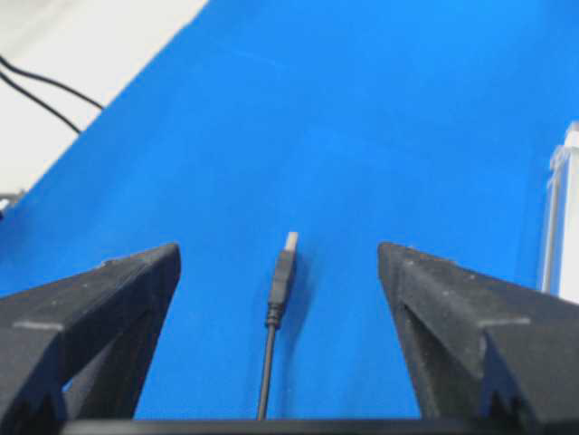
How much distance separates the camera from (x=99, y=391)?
0.11 metres

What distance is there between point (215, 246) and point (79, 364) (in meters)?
0.19

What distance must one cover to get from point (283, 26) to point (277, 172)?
0.14 metres

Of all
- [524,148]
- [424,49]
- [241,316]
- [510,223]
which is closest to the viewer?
[241,316]

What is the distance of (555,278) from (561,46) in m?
0.22

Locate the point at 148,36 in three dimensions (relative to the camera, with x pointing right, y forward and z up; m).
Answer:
(-0.093, 0.398, 0.128)

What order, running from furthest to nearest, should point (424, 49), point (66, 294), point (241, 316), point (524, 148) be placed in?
point (424, 49), point (524, 148), point (241, 316), point (66, 294)

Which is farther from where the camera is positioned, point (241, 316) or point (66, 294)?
point (241, 316)

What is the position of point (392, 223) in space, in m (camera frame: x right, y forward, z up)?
(0.052, 0.289, 0.001)

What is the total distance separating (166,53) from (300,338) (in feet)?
0.70

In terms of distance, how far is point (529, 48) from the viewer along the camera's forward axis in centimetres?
39.2

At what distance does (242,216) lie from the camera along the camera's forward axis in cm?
28.7

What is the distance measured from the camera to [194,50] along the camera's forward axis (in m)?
0.37

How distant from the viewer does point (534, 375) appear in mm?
70

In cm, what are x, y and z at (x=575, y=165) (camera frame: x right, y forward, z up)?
(14.2, 28.7, 3.0)

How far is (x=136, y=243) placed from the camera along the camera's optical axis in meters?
0.27

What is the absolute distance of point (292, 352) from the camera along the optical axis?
0.792 ft

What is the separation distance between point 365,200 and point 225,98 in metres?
0.11

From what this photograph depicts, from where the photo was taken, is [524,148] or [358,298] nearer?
[358,298]

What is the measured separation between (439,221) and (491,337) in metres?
0.22

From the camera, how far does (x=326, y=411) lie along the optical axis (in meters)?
0.23

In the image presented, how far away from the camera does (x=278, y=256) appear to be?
271 millimetres

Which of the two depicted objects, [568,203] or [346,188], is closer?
[568,203]
